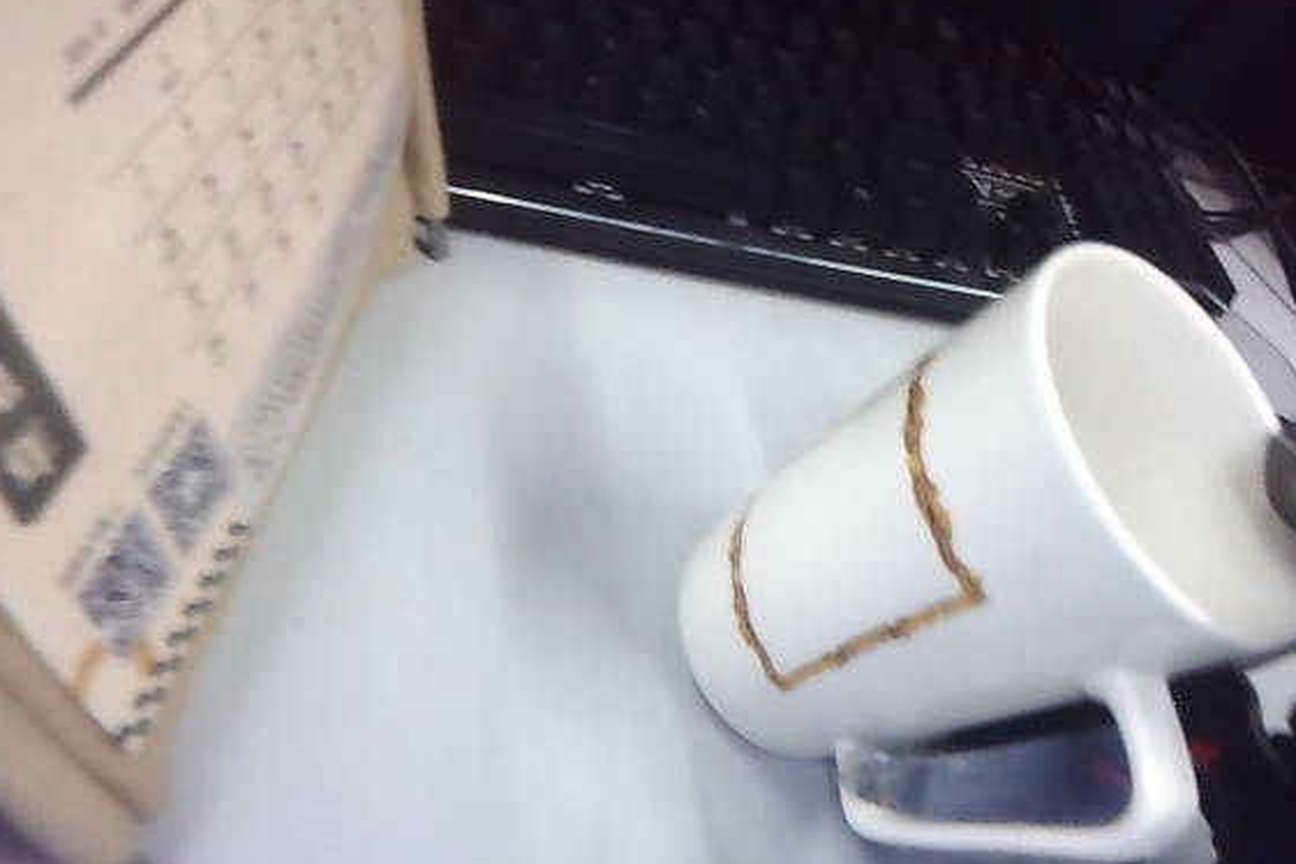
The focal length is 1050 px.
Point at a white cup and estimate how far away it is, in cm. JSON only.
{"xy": [1040, 525], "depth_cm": 16.2}
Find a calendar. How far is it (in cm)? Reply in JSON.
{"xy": [181, 137], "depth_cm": 16.2}
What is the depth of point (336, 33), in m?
0.206
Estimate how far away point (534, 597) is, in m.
0.259
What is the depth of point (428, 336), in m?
0.287
